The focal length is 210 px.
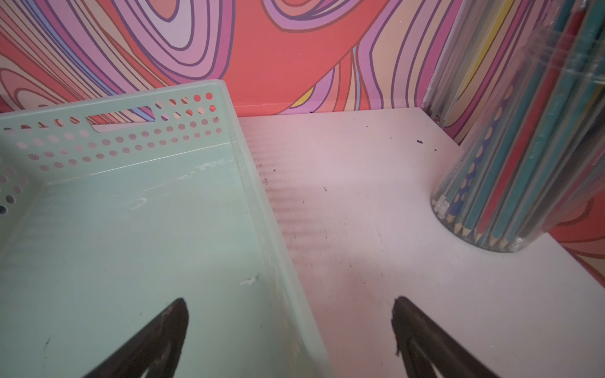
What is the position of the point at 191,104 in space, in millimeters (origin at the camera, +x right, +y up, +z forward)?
(-122, 95, 258)

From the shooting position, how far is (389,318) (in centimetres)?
15.1

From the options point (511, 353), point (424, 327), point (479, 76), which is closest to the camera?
point (424, 327)

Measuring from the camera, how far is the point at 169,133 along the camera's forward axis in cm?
26.9

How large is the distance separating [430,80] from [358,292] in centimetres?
39.5

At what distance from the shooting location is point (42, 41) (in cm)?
33.3

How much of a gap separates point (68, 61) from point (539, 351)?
0.650 m

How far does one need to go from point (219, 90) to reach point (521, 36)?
14.70 inches

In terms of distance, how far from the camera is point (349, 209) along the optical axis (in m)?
0.221

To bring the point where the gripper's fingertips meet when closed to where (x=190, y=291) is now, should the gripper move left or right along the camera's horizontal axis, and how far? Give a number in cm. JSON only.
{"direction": "left", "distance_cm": 8.3}

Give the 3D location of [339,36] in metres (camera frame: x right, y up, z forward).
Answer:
(0.076, 0.229, 0.341)

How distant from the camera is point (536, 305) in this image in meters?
0.161

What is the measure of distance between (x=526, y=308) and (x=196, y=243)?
0.898ft

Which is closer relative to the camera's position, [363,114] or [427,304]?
[427,304]

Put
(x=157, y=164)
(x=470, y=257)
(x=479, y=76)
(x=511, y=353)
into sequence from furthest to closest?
(x=479, y=76) → (x=157, y=164) → (x=470, y=257) → (x=511, y=353)

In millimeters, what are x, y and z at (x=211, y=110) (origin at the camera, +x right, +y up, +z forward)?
(-102, 92, 270)

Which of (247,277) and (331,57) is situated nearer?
(247,277)

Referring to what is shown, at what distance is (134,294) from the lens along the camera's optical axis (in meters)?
0.173

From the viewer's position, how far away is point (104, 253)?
0.648 feet

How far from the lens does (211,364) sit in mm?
141

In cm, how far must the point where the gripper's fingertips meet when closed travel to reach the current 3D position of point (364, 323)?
8.2

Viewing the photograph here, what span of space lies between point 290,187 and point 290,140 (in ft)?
0.319

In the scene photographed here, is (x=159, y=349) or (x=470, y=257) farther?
(x=470, y=257)

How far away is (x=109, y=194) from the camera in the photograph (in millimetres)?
249

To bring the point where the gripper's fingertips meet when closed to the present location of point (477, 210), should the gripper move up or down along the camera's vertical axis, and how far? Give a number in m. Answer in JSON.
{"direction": "up", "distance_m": 0.033}

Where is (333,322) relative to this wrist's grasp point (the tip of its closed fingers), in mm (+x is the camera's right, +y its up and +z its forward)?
(29, -38, 55)

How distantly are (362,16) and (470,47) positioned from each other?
171 mm
